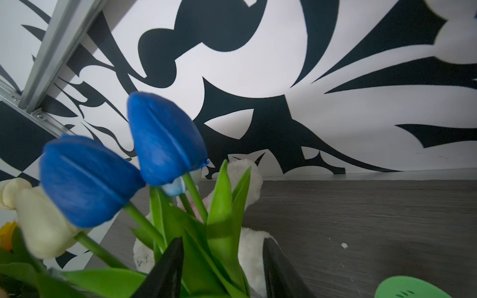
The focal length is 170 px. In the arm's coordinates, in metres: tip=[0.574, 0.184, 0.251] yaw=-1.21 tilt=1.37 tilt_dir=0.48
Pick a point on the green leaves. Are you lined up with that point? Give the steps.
Green leaves: at (224, 219)
Spot straight below the gripper: below the picture
Offset right in the picture ≈ 0.000 m
Offset up in the picture ≈ 0.011 m
Picture right, in the arm's axes = (cos(yaw), sin(yaw)) = (cos(-1.21), sin(-1.21)) = (0.353, -0.936)
Picture up, in the arm's axes = (-sin(yaw), cos(yaw)) = (0.936, 0.353)
Move = offset right × picture right + offset up × picture up = 0.000 × (0.353, -0.936) + 0.011 × (0.936, 0.353) = (0.010, 0.004) m
Target = tip + move = (0.574, 0.184) + (0.010, 0.004) = (0.584, 0.188) m
Distance to move = √(0.010² + 0.004²) = 0.011 m
Lined up (within 0.02 m)? 0.011 < 0.02, so yes
